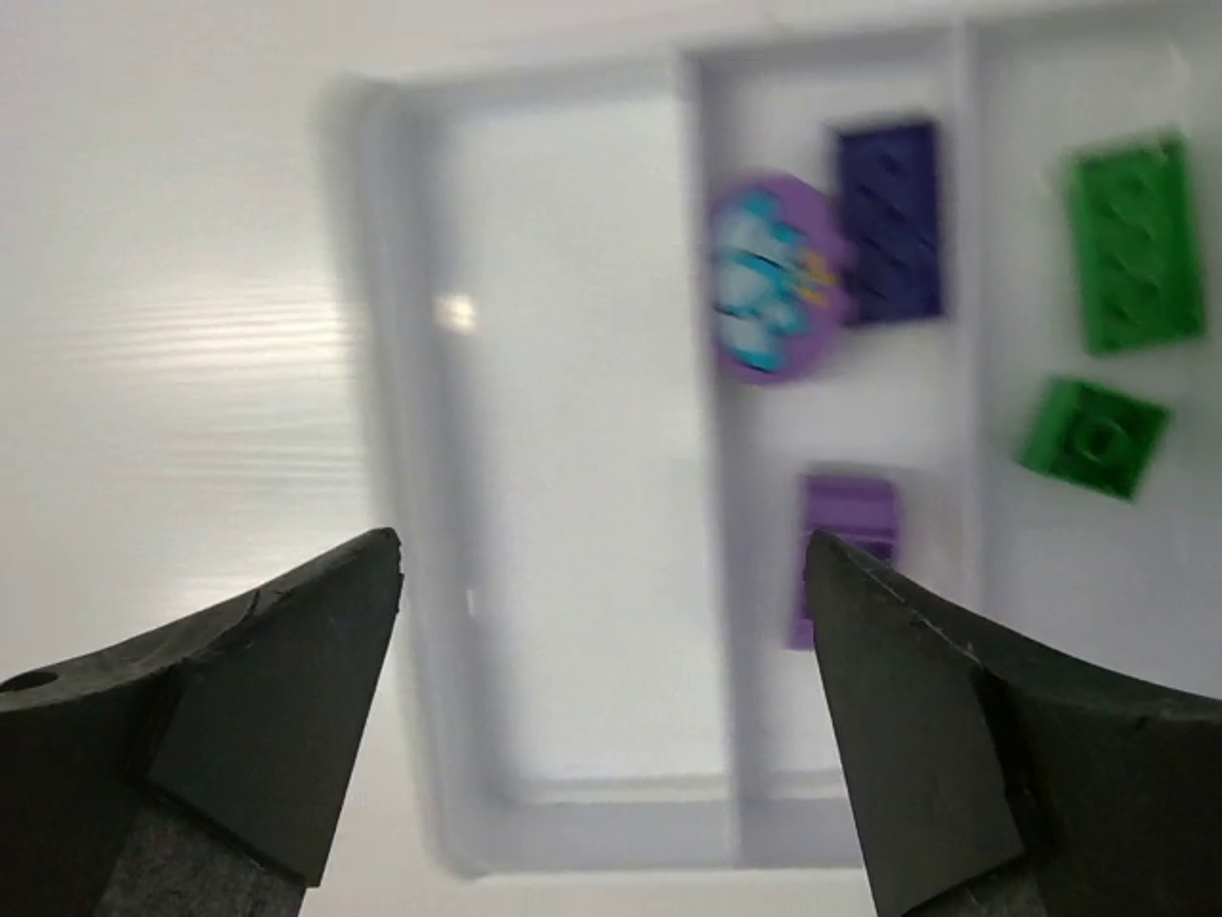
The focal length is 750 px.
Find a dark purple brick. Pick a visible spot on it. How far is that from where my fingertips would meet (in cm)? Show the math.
Where the fingertips would meet: pixel (599, 547), depth ≈ 14.9 cm
Dark purple brick: pixel (894, 220), depth ≈ 23.6 cm
Ahead = object depth − fingertip depth = 23.6 − 14.9 = 8.7 cm
Right of the fingertips ≈ 9.0 cm
Down from the fingertips ≈ -9.2 cm
Total distance = √(ahead² + right² + down²) = √(8.7² + 9.0² + (-9.2)²) = 15.5 cm
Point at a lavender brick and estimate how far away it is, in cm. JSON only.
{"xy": [852, 507], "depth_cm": 24.6}
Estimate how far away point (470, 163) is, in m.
0.26
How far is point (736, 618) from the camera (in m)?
0.28
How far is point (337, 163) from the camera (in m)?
0.27
